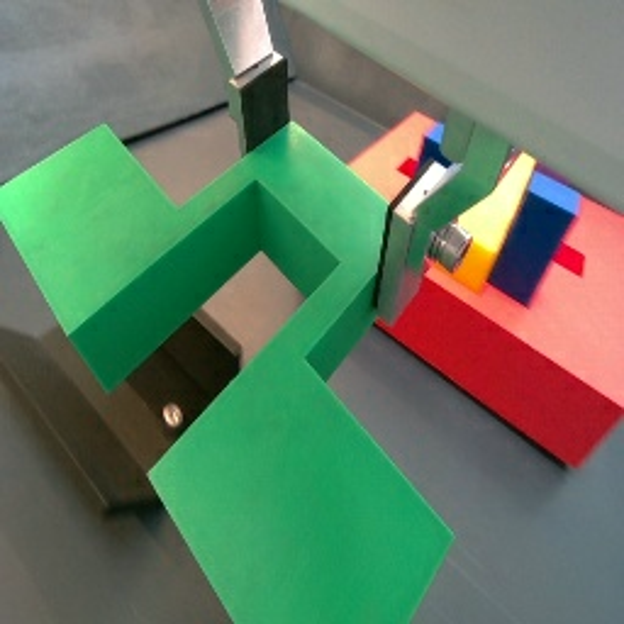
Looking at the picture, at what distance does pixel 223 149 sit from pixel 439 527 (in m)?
0.400

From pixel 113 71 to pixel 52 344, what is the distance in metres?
0.264

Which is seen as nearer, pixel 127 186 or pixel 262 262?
pixel 127 186

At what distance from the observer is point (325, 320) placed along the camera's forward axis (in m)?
0.124

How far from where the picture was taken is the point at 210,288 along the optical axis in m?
0.157

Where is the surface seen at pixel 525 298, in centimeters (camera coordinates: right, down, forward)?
(15.1, -0.7, 25.9)

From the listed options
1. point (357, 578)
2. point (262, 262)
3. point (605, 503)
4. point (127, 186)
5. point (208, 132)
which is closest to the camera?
point (357, 578)

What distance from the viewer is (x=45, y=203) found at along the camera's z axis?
14.2cm

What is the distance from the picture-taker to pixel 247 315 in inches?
11.41

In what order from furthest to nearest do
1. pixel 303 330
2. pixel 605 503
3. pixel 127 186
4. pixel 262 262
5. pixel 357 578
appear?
pixel 262 262, pixel 605 503, pixel 127 186, pixel 303 330, pixel 357 578

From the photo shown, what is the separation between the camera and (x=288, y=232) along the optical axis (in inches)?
5.98

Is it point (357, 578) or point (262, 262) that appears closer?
point (357, 578)

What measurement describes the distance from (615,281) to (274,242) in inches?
11.53

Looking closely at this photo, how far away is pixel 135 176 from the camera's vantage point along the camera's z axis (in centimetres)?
15.0

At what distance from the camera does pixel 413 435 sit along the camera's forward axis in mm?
252

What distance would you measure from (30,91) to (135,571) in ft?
1.111

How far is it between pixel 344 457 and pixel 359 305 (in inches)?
1.68

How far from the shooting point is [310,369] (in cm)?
11.7

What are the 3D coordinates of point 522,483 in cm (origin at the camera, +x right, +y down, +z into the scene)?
(14.1, 8.4, 24.4)

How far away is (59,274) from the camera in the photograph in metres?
0.128

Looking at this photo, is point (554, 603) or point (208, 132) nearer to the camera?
point (554, 603)

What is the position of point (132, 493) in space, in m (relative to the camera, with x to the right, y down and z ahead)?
(-0.081, 0.064, 0.177)

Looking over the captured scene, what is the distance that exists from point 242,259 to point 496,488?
19.3 cm
